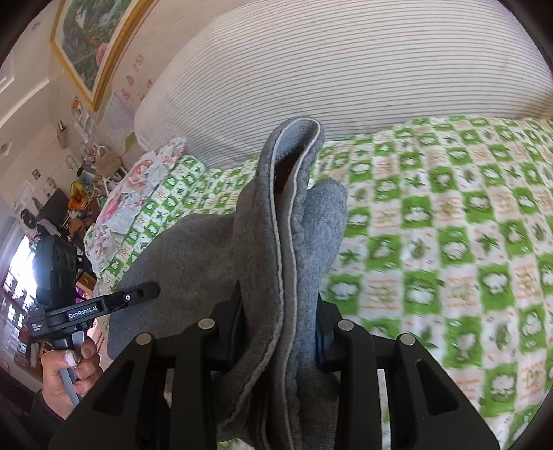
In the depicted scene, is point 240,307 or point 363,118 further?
point 363,118

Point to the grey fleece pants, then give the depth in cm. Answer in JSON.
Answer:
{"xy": [287, 249], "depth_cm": 8.7}

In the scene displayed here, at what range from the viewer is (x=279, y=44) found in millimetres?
322

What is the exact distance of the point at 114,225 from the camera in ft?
1.385

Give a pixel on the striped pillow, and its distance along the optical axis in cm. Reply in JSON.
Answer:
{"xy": [345, 69], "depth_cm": 32.0}

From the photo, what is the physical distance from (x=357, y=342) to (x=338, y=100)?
450 mm

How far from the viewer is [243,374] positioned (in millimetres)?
65

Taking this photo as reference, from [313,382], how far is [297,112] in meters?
0.488

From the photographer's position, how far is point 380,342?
2.74 inches

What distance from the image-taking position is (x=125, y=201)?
0.444 metres

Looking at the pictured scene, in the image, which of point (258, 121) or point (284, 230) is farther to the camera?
point (258, 121)

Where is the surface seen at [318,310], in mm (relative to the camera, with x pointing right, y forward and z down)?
(20, 87, 37)

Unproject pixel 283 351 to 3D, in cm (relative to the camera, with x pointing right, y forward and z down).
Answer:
(0.4, 6.9, 4.6)

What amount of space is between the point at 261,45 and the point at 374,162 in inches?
13.48

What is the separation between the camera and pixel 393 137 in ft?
1.014

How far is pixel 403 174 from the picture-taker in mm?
245

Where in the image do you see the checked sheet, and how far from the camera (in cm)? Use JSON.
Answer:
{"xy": [449, 225], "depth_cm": 16.5}

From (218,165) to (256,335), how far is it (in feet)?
2.043

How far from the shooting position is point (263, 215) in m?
0.094

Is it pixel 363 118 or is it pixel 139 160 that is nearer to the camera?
pixel 363 118
